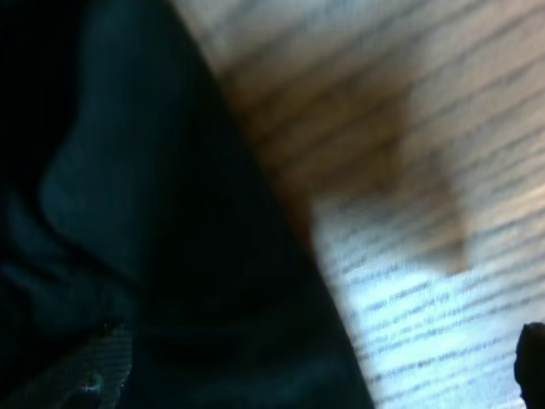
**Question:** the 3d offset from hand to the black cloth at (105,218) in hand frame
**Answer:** 56 mm left, then 20 mm up, then 20 mm forward

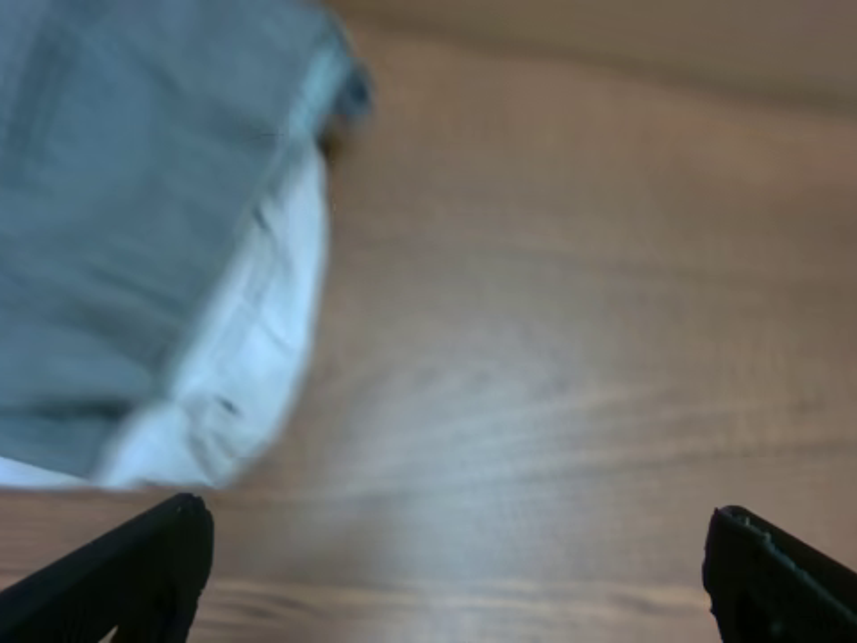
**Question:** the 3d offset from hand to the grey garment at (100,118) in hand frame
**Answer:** 160 mm left, then 41 mm up, then 197 mm forward

